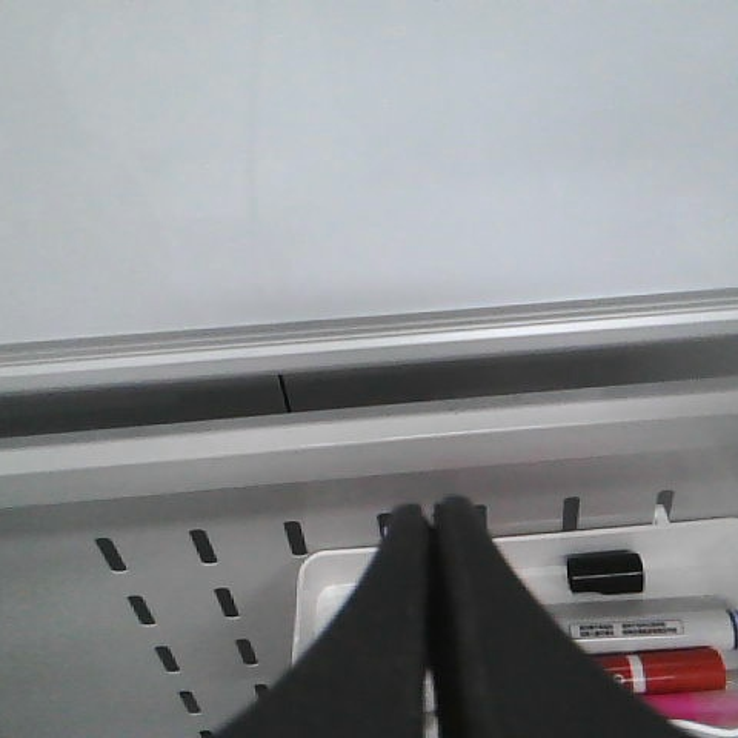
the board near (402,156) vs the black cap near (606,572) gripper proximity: the board
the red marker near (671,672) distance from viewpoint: 31.3cm
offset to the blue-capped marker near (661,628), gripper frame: right by 9.8cm, down by 15.2cm, forward by 16.1cm
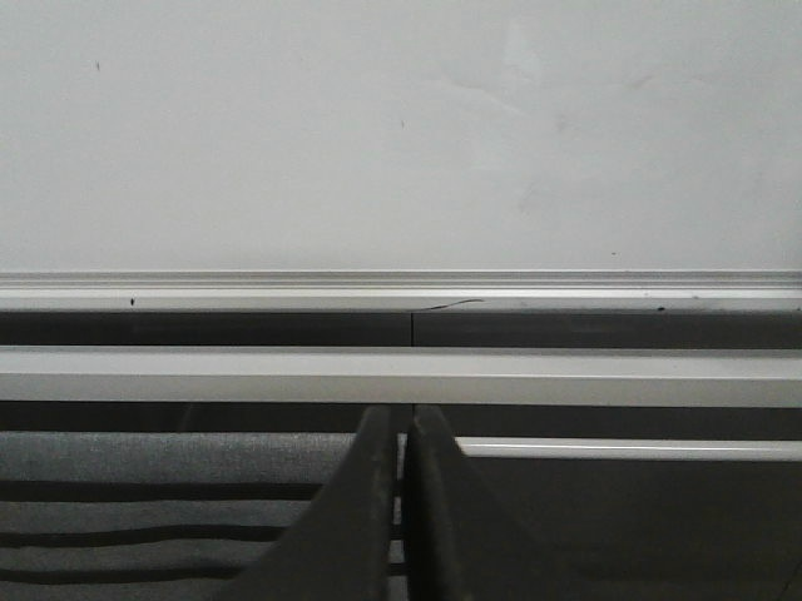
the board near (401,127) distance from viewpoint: 22.5cm
